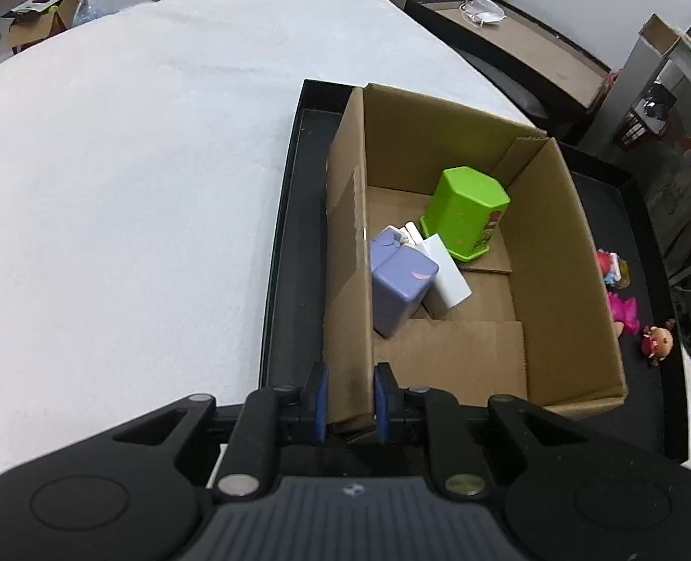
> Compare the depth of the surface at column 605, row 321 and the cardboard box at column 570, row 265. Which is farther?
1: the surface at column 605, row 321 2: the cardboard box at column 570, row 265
2
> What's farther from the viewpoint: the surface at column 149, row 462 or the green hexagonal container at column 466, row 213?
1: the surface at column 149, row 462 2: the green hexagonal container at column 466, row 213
2
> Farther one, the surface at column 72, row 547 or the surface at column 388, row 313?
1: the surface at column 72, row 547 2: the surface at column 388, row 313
2
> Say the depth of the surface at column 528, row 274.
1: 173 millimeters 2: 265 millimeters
2
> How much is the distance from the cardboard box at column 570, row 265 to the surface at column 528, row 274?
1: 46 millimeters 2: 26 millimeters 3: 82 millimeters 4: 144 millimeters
1
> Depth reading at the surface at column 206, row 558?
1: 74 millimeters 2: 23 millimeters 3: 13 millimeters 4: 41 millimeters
4
